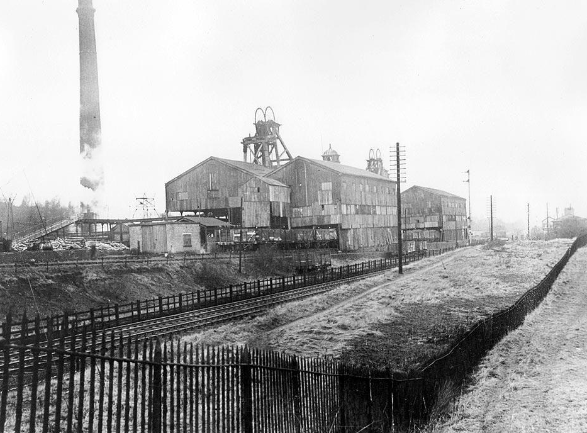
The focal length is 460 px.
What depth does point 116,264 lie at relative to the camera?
2621cm

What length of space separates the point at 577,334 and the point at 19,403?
53.3 ft

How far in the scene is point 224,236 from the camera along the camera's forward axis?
39.1 m

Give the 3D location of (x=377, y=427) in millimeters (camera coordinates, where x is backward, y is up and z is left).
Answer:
(-7776, -3555, -1424)

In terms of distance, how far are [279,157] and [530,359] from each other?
159ft

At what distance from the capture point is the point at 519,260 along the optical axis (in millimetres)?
34647

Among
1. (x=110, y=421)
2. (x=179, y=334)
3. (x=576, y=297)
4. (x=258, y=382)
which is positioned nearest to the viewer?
(x=110, y=421)

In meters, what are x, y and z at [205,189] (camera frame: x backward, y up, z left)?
(-45.12, 2.64, 8.69)

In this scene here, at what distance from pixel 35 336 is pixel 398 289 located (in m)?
22.9

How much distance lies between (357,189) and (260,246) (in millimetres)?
12832

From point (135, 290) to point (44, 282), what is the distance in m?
4.75

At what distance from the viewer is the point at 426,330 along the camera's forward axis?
613 inches

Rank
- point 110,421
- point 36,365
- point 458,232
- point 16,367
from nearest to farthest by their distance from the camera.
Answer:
point 36,365, point 110,421, point 16,367, point 458,232

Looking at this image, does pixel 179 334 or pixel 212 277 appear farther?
pixel 212 277

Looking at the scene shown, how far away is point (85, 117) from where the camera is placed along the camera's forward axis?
35.4 metres

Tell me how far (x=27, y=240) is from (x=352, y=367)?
3457 cm

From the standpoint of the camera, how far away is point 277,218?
46.9m

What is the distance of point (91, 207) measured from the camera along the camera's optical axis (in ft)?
127

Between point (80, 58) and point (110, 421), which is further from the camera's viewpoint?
point (80, 58)

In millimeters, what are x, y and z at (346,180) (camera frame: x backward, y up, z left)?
(-44307, 3439, -5115)

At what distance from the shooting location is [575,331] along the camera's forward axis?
15286mm

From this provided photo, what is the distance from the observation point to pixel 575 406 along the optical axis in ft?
29.9

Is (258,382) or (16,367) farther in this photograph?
(16,367)
